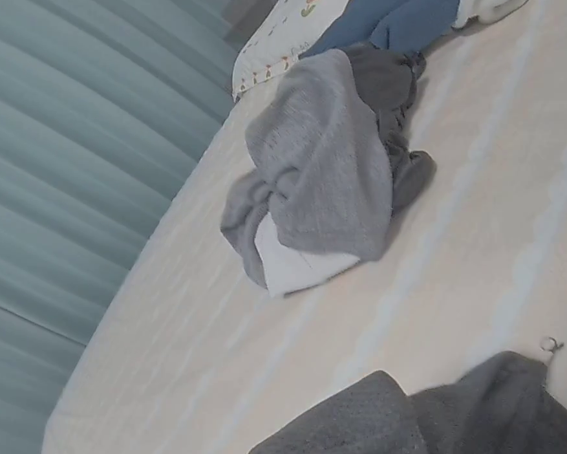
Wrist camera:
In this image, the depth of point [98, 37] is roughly 121 cm.
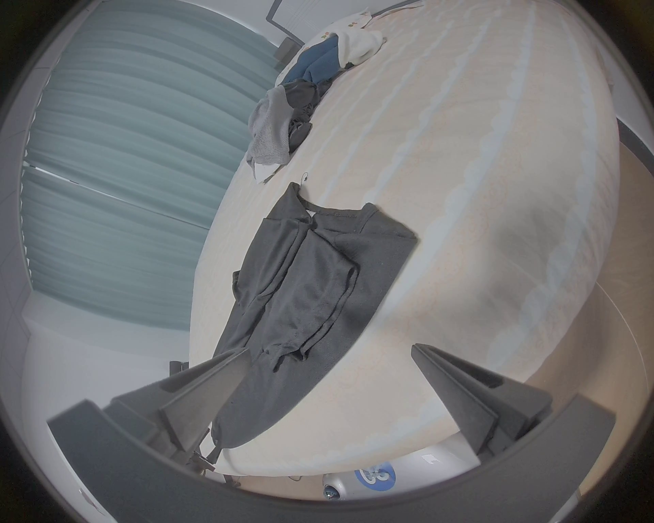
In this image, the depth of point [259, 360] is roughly 23 cm.
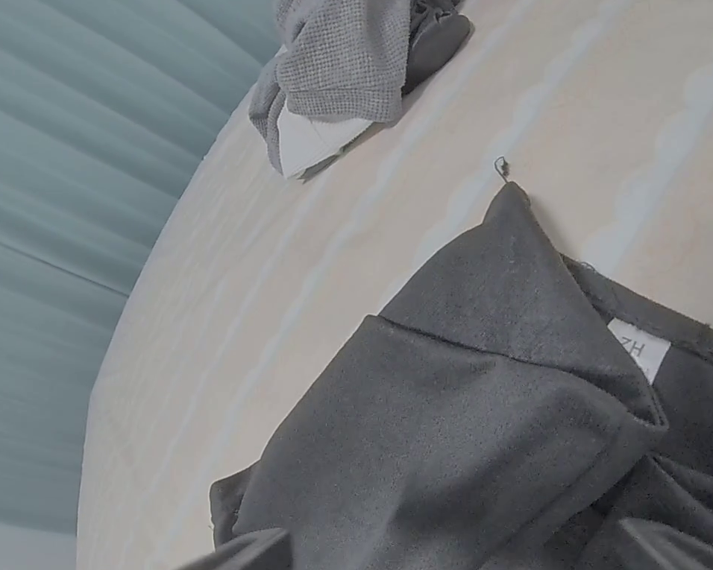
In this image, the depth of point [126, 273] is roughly 149 cm.
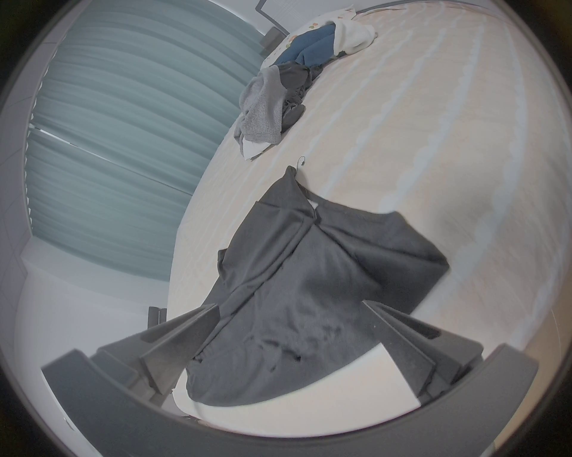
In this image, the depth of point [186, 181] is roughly 141 cm.
